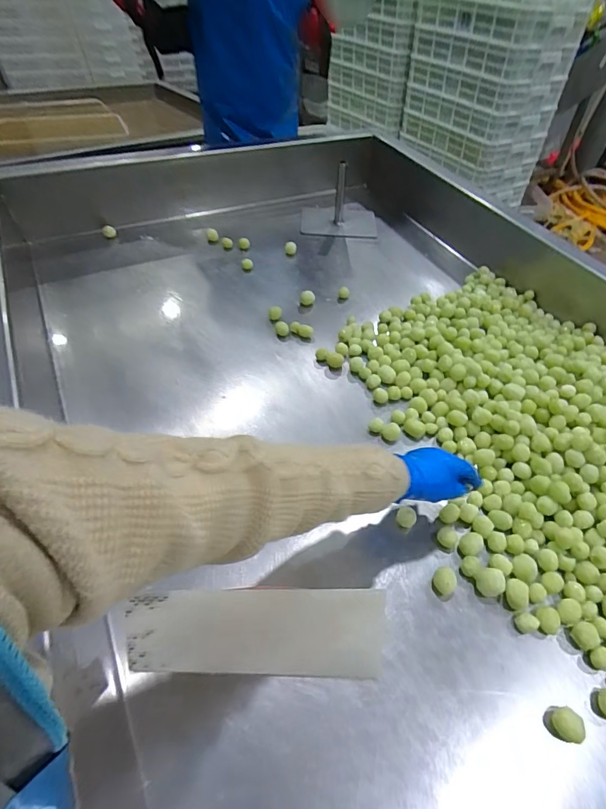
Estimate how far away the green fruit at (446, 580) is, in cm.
54.2
